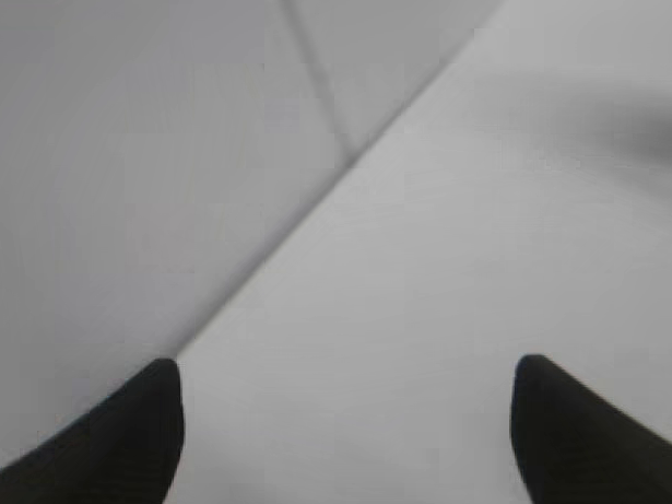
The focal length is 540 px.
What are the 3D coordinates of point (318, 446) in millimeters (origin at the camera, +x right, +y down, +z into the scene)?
(-10, 116, 326)

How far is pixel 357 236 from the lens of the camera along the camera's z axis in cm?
42.3

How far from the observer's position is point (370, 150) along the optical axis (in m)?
0.484

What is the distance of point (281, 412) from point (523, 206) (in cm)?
22.7

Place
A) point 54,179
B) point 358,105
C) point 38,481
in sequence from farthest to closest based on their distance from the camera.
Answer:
point 358,105, point 54,179, point 38,481

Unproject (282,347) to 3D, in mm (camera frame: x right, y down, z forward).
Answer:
(-37, 66, 377)

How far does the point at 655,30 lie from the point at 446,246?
30.5cm

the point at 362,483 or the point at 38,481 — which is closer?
the point at 38,481

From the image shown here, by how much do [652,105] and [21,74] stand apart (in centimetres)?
44.1

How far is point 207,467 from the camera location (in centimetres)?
33.8

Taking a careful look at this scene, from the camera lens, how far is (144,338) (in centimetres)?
37.5

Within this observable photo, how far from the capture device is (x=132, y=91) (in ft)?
1.032

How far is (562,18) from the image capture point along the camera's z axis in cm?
54.0

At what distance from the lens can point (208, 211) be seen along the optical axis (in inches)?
15.05

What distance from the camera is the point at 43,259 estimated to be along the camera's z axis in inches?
12.02

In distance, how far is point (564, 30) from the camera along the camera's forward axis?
0.525m

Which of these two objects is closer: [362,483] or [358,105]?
[362,483]

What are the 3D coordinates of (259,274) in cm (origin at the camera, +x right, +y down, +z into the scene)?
(-6.1, 1.8, 42.7)

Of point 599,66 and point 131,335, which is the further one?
point 599,66

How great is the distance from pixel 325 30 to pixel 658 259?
287 millimetres

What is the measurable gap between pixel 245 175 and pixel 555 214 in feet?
0.743

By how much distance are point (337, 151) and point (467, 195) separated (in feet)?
0.402

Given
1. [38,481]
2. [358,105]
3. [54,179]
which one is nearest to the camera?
[38,481]
